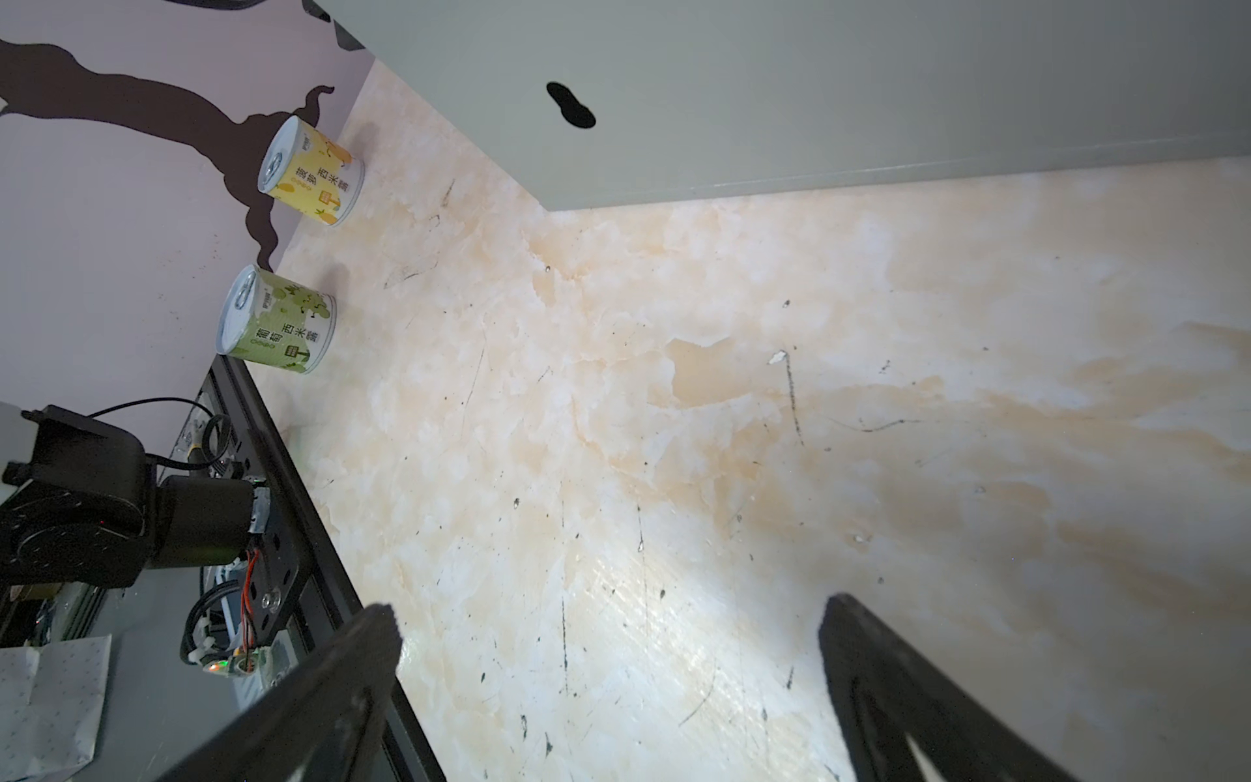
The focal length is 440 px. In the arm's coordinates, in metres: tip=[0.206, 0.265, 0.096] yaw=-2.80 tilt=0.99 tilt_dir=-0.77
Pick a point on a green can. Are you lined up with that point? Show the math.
Green can: at (275, 327)
Spot straight below the gripper: (732, 594)
Error right in the image ≈ -0.349 m
Error up in the image ≈ 0.179 m
Image right, in the arm's axes = (cos(yaw), sin(yaw)) = (cos(-2.80), sin(-2.80)) = (-0.942, -0.335)
Image up, in the arm's axes = (-sin(yaw), cos(yaw)) = (0.335, -0.942)
Move = error right × image right + error up × image up = -0.349 × (-0.942, -0.335) + 0.179 × (0.335, -0.942) = (0.389, -0.052) m
Goal = tip + move = (0.206, 0.265) + (0.389, -0.052) = (0.595, 0.213) m
Length of the move = √(0.389² + (-0.052)²) = 0.392 m
Lined up (within 0.02 m)? 0.392 ≥ 0.02, so no
